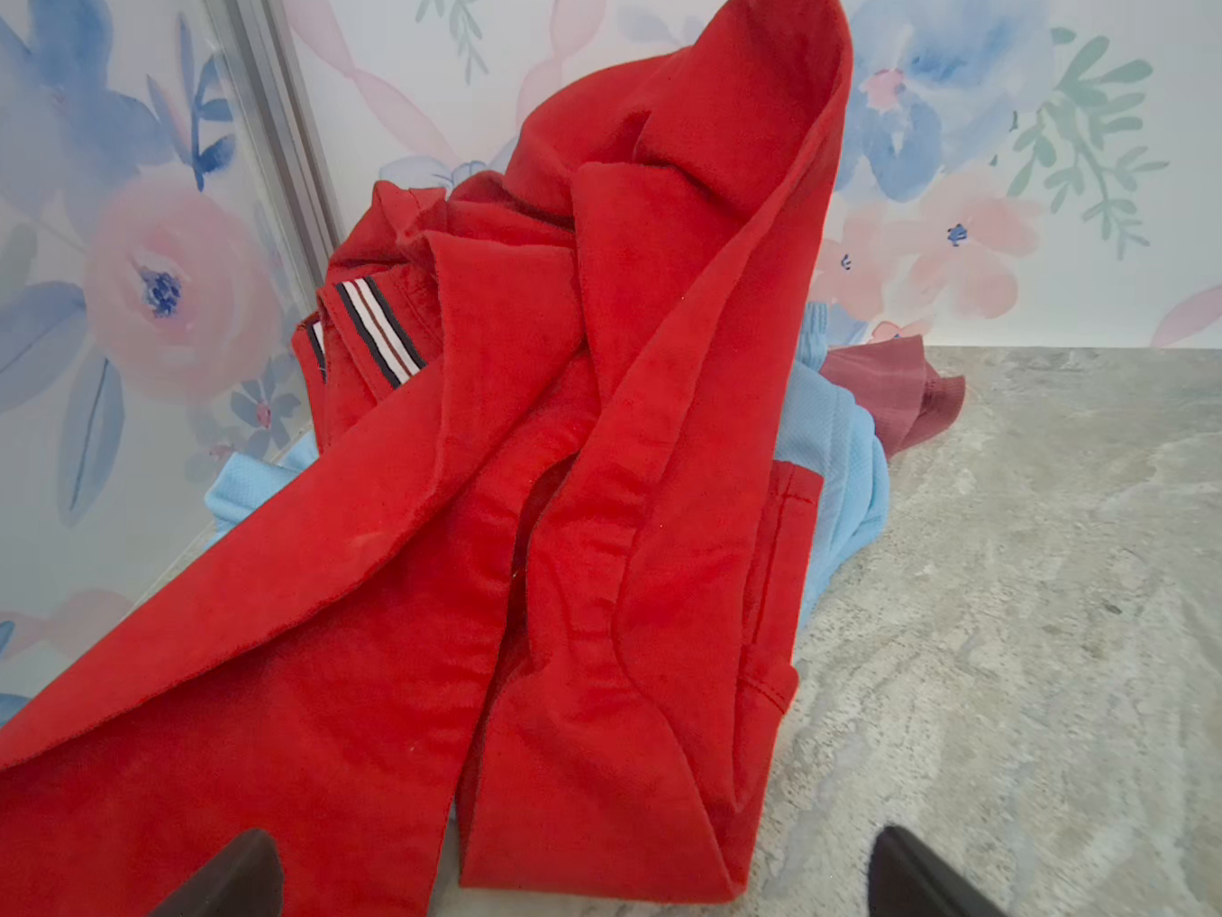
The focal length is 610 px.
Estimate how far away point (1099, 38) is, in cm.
33.3
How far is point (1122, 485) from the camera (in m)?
0.288
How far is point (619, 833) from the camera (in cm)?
16.3
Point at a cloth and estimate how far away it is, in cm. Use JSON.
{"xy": [518, 643], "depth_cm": 20.3}
